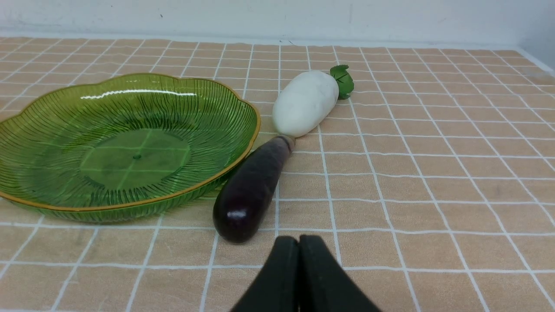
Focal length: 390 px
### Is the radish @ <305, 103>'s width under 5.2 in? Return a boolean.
true

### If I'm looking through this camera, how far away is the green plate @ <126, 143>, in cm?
about 41.9 cm

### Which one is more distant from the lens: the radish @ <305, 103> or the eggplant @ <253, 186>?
the radish

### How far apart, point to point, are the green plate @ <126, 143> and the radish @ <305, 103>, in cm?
about 19.6 cm

